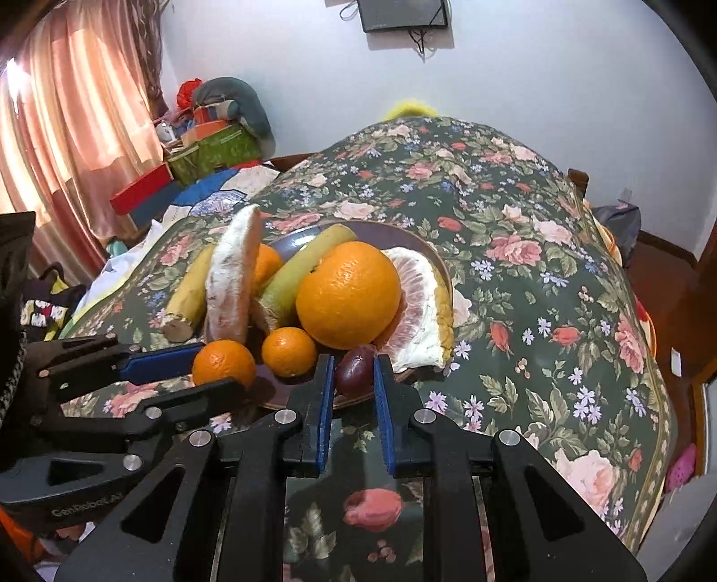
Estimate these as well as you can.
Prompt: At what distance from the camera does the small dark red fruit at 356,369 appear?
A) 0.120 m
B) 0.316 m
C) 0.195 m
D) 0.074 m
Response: A

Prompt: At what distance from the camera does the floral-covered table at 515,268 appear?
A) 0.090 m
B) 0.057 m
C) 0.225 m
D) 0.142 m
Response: C

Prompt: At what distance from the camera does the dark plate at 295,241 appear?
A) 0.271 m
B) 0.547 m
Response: A

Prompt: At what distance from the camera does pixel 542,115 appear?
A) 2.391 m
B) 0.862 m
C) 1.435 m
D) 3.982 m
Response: B

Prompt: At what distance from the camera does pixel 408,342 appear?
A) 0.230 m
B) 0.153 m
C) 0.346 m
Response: B

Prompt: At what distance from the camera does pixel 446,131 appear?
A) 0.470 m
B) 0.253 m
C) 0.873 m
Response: A

